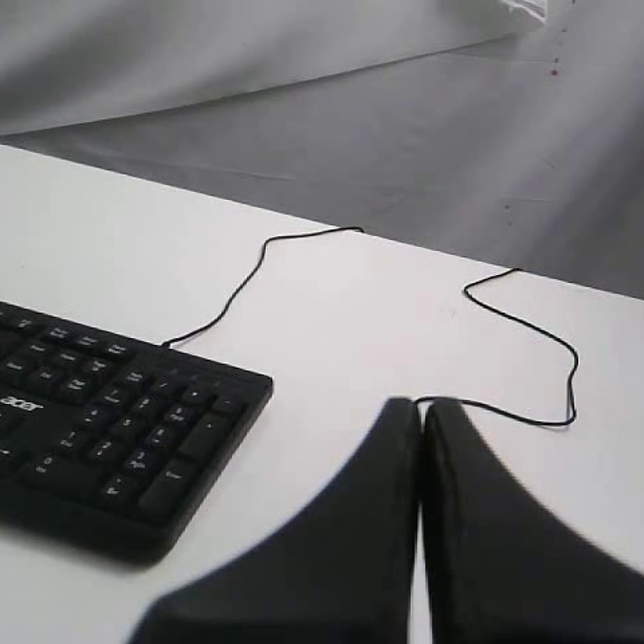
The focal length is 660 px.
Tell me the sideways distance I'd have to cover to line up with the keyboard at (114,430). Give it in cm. I'd say 15.6 centimeters left.
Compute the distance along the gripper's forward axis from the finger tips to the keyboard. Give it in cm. I'd say 20.4 centimeters.
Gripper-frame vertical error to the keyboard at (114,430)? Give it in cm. You'd move 11.5 centimeters down.
